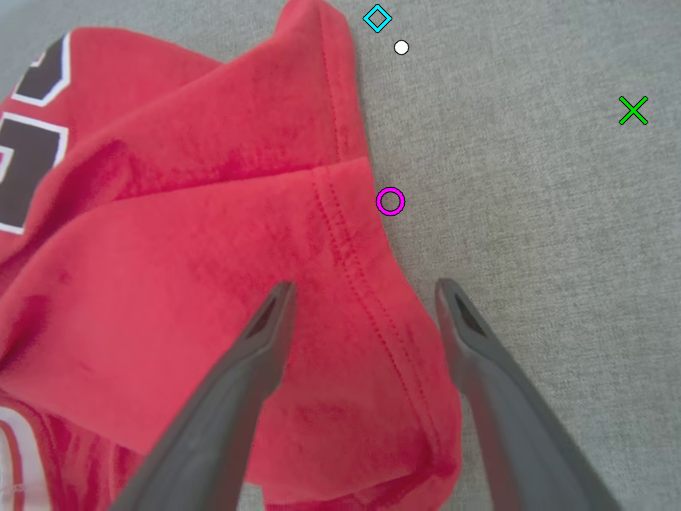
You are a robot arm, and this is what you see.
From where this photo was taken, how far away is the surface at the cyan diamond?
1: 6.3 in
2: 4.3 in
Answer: 1
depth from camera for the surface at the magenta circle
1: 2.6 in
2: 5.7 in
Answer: 2
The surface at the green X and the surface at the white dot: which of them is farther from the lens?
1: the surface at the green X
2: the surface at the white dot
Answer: 2
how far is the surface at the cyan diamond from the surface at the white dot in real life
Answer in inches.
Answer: 0.8 in
